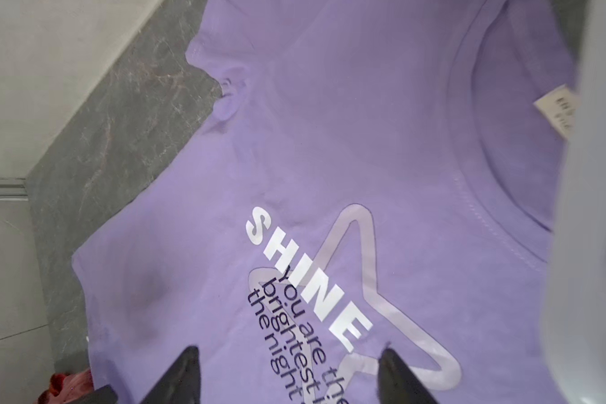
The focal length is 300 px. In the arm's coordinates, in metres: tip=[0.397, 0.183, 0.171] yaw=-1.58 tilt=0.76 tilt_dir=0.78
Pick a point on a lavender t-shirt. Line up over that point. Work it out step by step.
Lavender t-shirt: at (342, 224)
Spot straight below the gripper: (404, 269)
Gap right in the picture ≈ -0.047 m
Gap up in the picture ≈ 0.030 m
Picture right, in the arm's axes = (cos(yaw), sin(yaw)) = (cos(-1.58), sin(-1.58)) = (-0.009, -1.000)
Picture up, in the arm's axes = (-sin(yaw), cos(yaw)) = (1.000, -0.009)
Move = gap right × picture right + gap up × picture up = -0.047 × (-0.009, -1.000) + 0.030 × (1.000, -0.009) = (0.030, 0.047) m
New position = tip + move = (0.397, 0.183) + (0.030, 0.047) = (0.427, 0.230) m
Distance to move = √(0.030² + 0.047²) = 0.056 m
Lined up to begin with (within 0.02 m)? 0.056 ≥ 0.02, so no
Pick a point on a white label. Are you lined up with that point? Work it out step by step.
White label: at (559, 103)
Spot straight below the gripper: (404, 269)
Gap right in the picture ≈ 0.089 m
Gap up in the picture ≈ 0.100 m
Picture right, in the arm's axes = (cos(yaw), sin(yaw)) = (cos(-1.58), sin(-1.58)) = (-0.009, -1.000)
Picture up, in the arm's axes = (-sin(yaw), cos(yaw)) = (1.000, -0.009)
Move = gap right × picture right + gap up × picture up = 0.089 × (-0.009, -1.000) + 0.100 × (1.000, -0.009) = (0.099, -0.090) m
New position = tip + move = (0.397, 0.183) + (0.099, -0.090) = (0.496, 0.093) m
Distance to move = √(0.099² + (-0.090)²) = 0.134 m
Lined up (within 0.02 m)? 0.134 ≥ 0.02, so no
